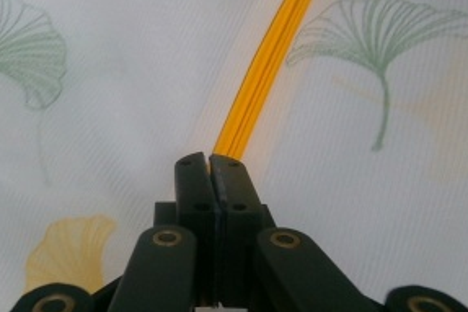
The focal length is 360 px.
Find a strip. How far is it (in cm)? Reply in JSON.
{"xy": [256, 75], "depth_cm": 13.1}
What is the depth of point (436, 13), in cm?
14.0
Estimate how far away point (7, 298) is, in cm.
10.8
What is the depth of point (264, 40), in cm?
13.5
